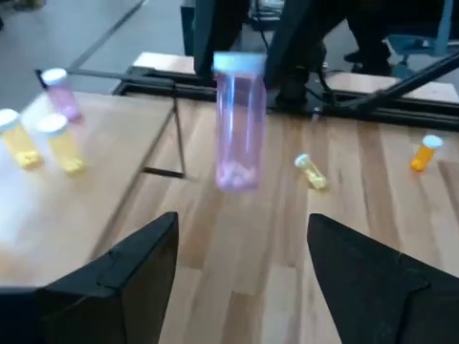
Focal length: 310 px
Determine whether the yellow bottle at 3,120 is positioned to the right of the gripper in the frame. No.
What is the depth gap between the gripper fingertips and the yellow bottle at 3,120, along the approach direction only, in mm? The fingertips would draw level with the yellow bottle at 3,120 after a forward move of 205 mm.
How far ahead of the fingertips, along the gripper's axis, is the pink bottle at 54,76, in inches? Looking down the gripper's axis, the fingertips are behind the pink bottle at 54,76 by 10.9 in.
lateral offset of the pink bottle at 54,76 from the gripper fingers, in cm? The lateral move that lines the hand up with the pink bottle at 54,76 is 20.4 cm to the left.
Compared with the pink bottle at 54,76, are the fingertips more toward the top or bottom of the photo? The fingertips are nearer the bottom of the photo than the pink bottle at 54,76.
